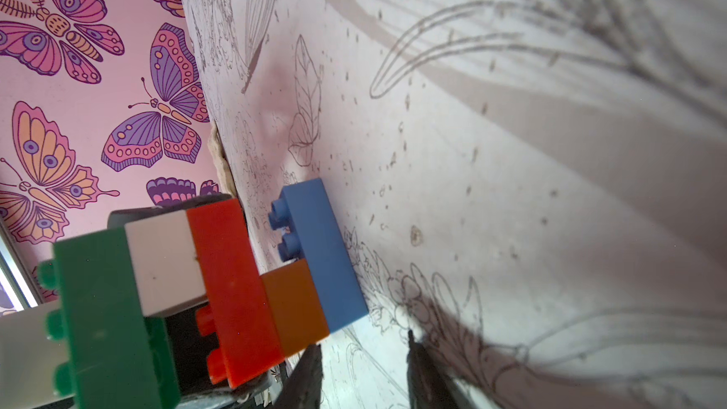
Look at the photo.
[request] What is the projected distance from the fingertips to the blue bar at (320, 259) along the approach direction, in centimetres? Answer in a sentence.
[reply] Along where the gripper points, the separation between its tips and the blue bar at (320, 259) is 3.6 cm.
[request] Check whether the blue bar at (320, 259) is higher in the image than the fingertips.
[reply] Yes.
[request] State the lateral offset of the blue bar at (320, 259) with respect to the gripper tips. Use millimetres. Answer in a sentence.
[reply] The lateral shift required before the jaws line up with the blue bar at (320, 259) is 19 mm left.
